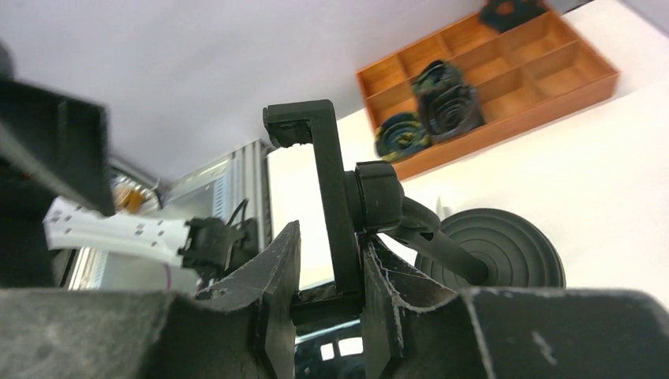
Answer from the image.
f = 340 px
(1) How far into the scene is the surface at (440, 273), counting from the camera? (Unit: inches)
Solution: 11.4
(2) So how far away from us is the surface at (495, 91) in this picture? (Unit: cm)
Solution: 56.0
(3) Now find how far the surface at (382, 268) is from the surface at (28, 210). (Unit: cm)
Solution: 28.3
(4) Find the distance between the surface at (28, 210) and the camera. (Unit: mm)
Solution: 248
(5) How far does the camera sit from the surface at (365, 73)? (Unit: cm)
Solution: 69.5
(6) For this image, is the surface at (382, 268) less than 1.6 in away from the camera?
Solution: no
